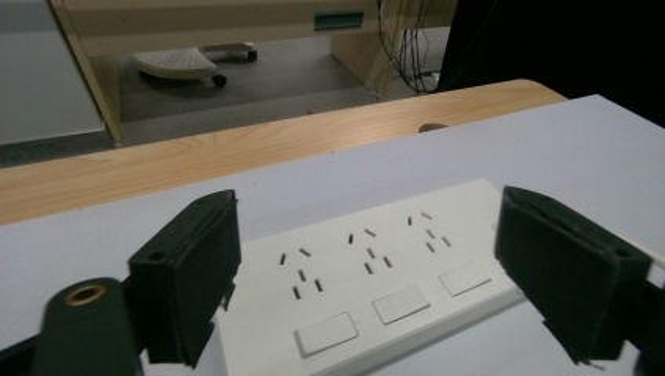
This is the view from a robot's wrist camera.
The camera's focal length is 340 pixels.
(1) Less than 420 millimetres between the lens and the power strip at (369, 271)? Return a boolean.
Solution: true
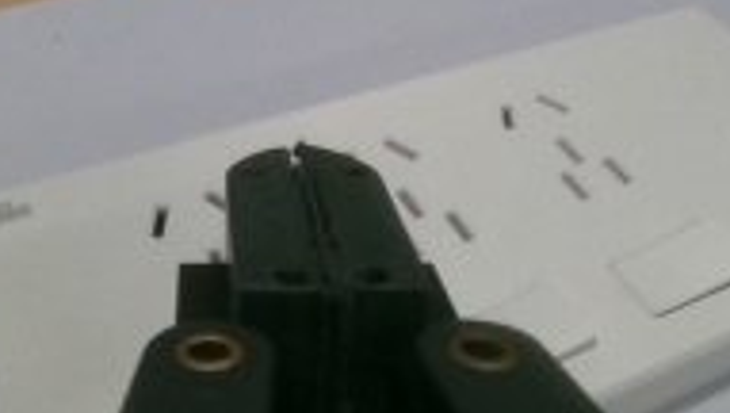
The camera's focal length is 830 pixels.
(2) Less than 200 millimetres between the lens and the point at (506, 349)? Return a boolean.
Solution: true
